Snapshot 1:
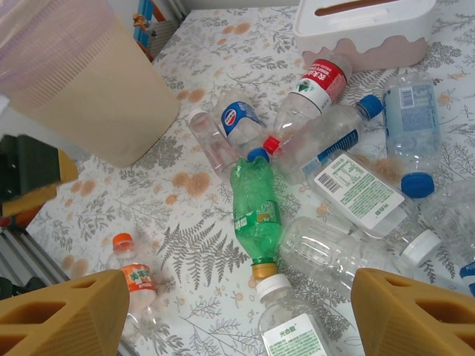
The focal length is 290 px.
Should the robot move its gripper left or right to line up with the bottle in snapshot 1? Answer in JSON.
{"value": "right"}
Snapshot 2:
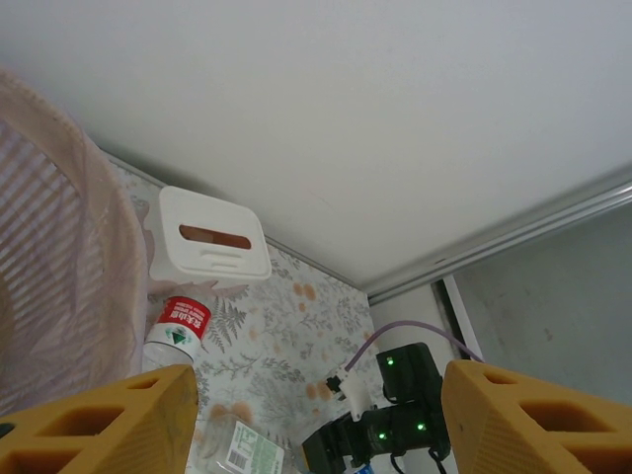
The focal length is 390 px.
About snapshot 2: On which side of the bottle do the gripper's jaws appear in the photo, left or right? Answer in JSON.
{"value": "right"}
